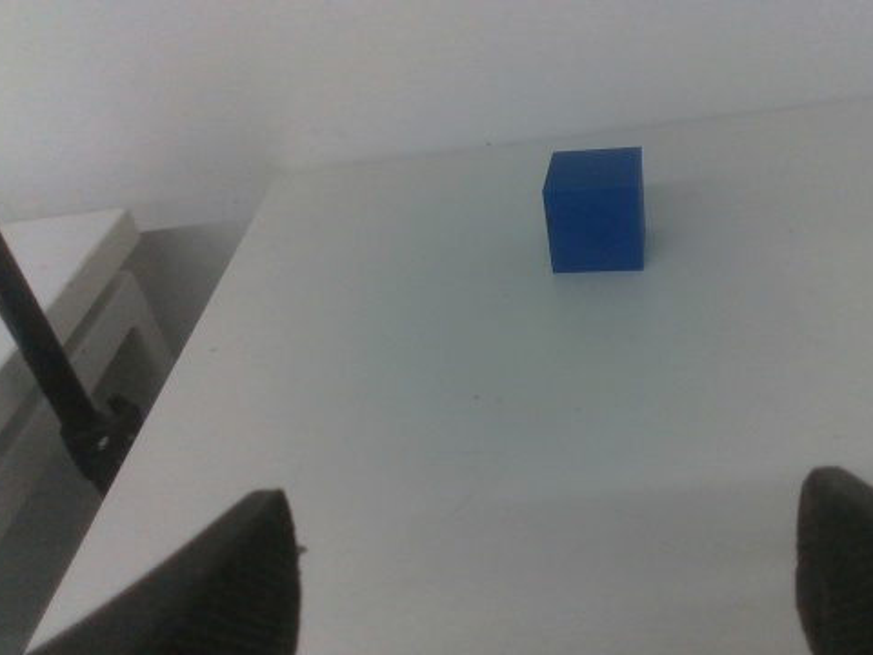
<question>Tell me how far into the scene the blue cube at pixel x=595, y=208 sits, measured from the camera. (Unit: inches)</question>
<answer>16.1 in</answer>
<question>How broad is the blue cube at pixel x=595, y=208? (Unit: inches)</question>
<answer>1.9 in</answer>
